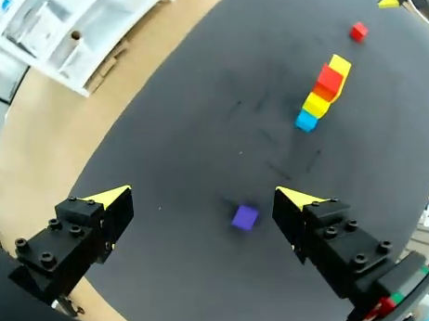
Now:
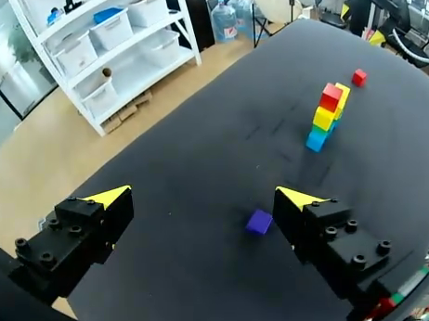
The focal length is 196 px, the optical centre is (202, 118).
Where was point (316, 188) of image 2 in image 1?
[305, 176]
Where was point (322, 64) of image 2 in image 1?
[314, 11]
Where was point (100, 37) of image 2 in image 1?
[60, 3]
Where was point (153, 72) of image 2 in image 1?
[125, 19]
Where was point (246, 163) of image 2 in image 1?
[230, 150]
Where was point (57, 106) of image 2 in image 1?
[38, 77]
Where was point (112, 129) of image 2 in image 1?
[96, 87]
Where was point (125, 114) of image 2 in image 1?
[105, 69]
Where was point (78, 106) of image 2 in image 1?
[56, 77]
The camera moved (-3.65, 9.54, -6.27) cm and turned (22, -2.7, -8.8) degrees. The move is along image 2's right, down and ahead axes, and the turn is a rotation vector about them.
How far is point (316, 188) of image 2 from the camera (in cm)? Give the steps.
Same point in image 1: (305, 176)
Lens distortion: too large to triangulate
Estimated depth ~ 27.3 cm
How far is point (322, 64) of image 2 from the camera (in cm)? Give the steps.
Same point in image 1: (314, 11)
Lens distortion: too large to triangulate
Estimated depth ~ 47.1 cm
